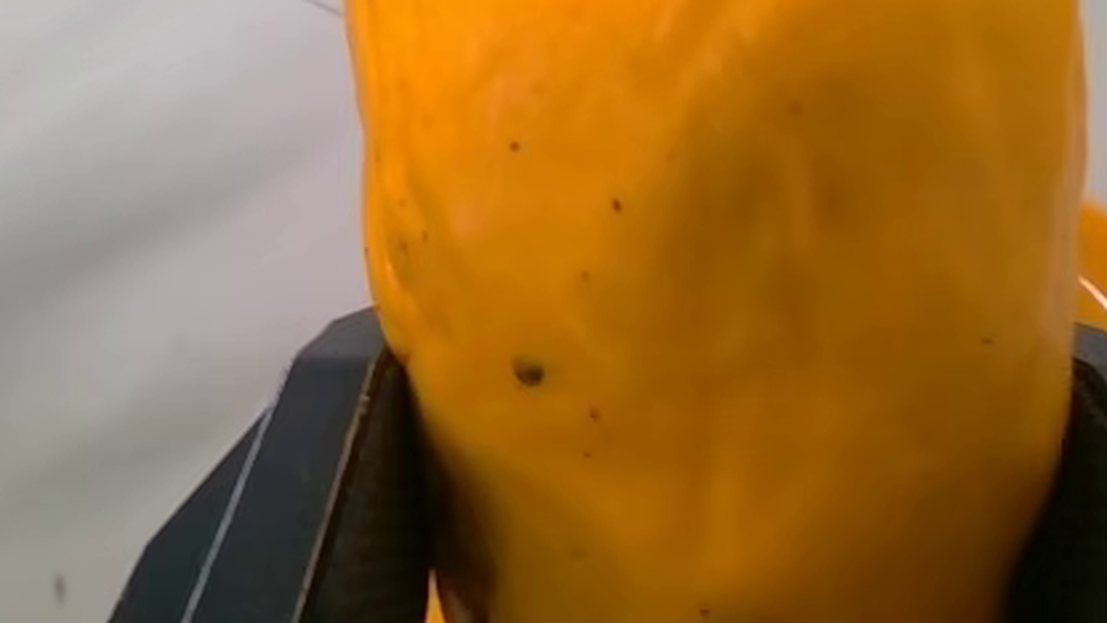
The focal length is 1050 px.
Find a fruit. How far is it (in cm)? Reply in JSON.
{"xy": [711, 246], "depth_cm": 5.7}
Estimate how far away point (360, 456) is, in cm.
6.6
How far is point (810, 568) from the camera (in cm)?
6.1
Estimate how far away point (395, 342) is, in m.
0.072
